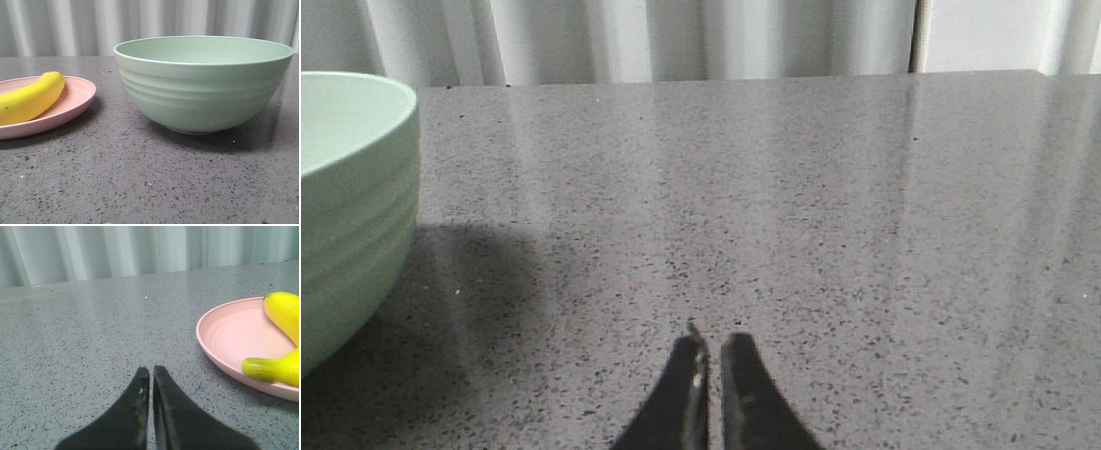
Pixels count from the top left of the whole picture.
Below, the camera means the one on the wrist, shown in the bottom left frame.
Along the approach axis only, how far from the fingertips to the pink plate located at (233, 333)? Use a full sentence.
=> The approach depth from the fingertips to the pink plate located at (233, 333) is about 17.7 cm.
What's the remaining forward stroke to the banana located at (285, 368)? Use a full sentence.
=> Only counting the approach direction, the banana located at (285, 368) is forward of the fingertip plane by 5.2 cm.
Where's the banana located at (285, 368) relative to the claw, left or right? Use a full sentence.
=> Compared with the jaws, the banana located at (285, 368) is off to the right.
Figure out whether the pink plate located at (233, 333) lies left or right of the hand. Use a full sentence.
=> Relative to my fingers, the pink plate located at (233, 333) is on my right.
